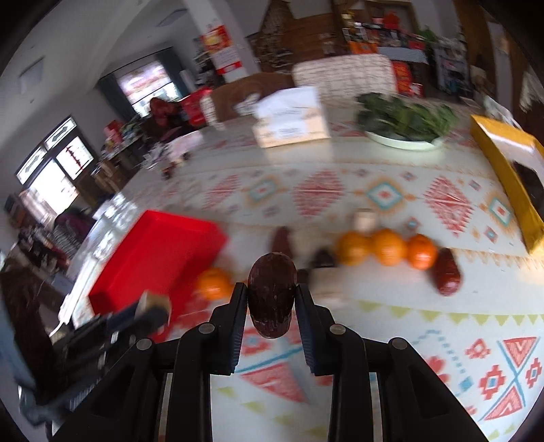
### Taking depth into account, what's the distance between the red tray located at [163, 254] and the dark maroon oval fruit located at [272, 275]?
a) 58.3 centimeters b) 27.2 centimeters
b

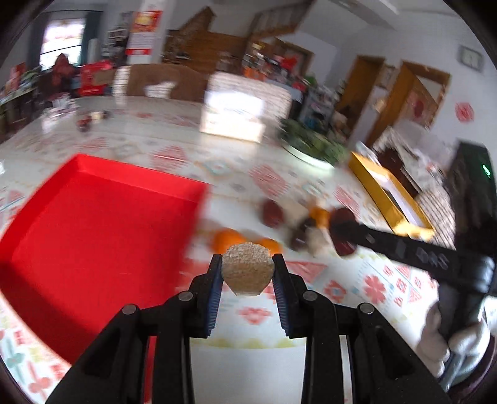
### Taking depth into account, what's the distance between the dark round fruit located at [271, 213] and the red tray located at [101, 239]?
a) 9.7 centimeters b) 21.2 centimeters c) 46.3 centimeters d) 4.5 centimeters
b

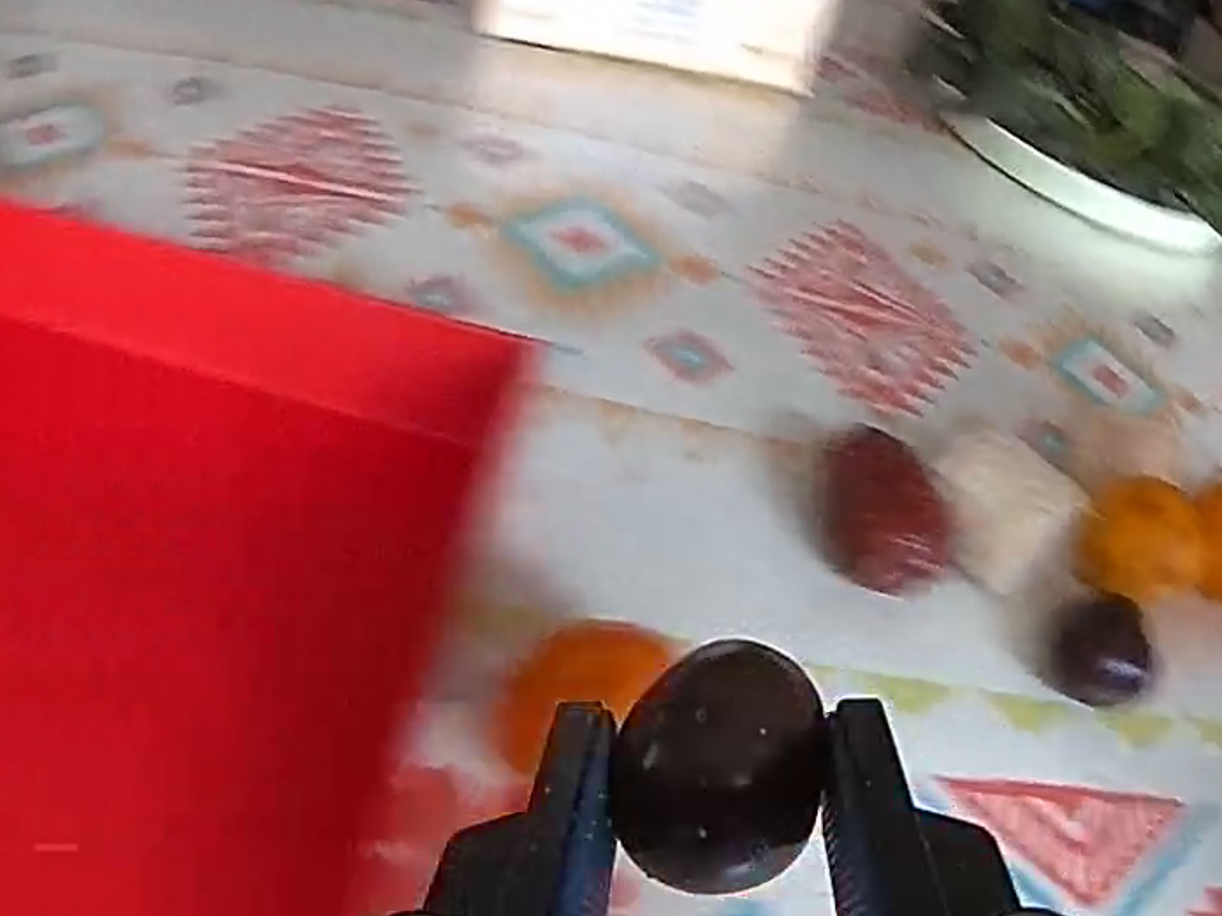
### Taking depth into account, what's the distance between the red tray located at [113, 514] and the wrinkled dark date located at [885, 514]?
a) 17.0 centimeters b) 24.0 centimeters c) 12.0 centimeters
a

